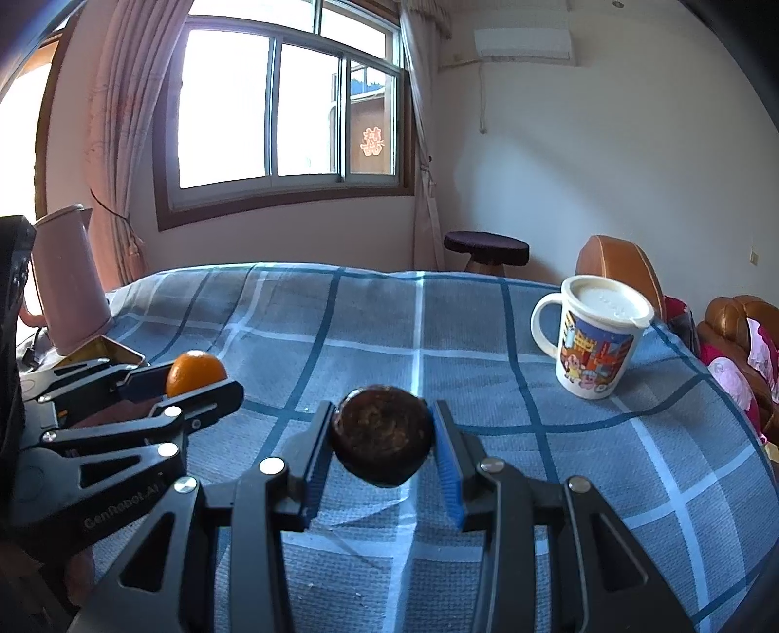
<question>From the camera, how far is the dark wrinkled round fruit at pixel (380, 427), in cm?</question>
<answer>10.2 centimetres</answer>
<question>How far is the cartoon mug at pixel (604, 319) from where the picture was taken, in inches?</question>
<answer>7.5 inches</answer>
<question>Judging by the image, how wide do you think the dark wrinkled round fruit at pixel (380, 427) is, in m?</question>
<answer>0.037 metres</answer>
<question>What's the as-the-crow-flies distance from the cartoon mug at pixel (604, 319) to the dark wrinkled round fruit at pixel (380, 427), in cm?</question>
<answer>20.5 centimetres</answer>
